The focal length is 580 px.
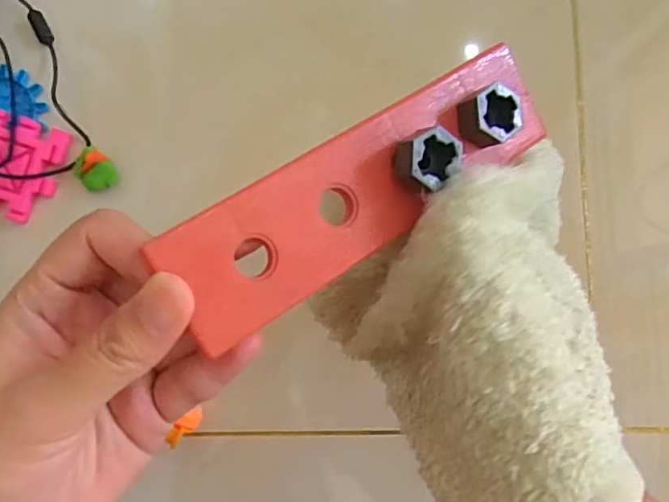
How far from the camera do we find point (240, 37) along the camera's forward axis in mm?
469

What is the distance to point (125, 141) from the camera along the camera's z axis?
1.488 ft

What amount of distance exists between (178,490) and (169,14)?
378 millimetres

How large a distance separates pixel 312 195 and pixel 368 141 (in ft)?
0.087

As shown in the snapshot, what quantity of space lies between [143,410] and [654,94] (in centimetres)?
44.8

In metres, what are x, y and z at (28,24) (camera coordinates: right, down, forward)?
(-0.248, -0.183, 0.466)

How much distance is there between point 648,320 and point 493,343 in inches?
13.03

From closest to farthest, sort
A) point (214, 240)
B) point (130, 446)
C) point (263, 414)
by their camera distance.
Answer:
1. point (214, 240)
2. point (130, 446)
3. point (263, 414)

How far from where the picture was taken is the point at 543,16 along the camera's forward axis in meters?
0.466

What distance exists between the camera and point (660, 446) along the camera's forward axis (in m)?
0.437

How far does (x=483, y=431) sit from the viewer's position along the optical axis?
18.8 centimetres

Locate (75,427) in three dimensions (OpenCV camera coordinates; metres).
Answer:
(-0.074, 0.050, 0.165)

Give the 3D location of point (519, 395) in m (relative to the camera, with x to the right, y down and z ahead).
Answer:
(0.057, 0.045, 0.180)

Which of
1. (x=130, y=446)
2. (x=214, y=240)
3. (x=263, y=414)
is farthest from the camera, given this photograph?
(x=263, y=414)

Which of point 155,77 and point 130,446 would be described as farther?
point 155,77

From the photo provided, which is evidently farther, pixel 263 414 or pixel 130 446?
pixel 263 414

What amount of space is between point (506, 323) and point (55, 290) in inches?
5.56

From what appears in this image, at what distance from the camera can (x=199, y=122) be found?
45.7cm

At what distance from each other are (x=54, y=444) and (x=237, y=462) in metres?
0.292

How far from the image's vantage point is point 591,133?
1.504 feet

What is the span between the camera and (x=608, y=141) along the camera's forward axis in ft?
1.501

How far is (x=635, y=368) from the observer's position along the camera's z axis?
44.7 cm

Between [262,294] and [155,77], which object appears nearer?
[262,294]
